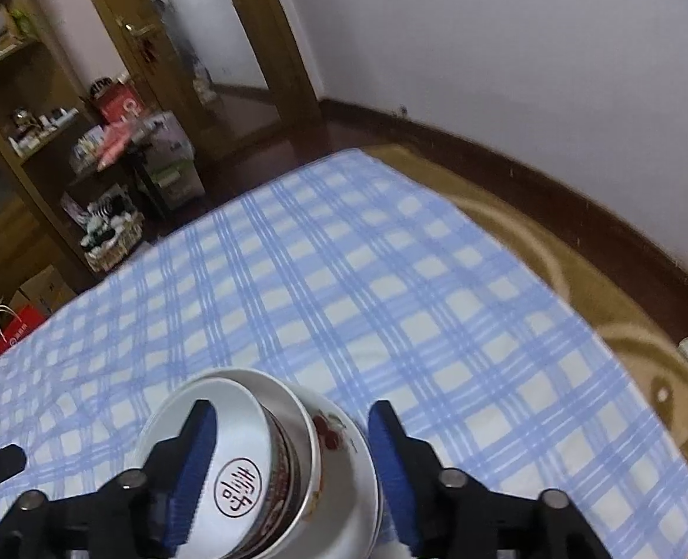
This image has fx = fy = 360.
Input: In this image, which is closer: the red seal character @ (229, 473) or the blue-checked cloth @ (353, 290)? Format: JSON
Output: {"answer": "red seal character"}
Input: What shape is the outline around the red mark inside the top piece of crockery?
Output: The outline around the red mark is round.
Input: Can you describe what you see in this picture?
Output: Your two dark gripper fingers are in front of a stack of white crockery on a blue and white checked cloth, with a pale wall, a wooden door and cluttered shelves in the background.
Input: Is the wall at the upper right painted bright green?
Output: No, the wall at the upper right is a pale greyish-white, not bright green.
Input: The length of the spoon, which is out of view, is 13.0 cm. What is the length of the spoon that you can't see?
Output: The spoon is 13.0 cm long.
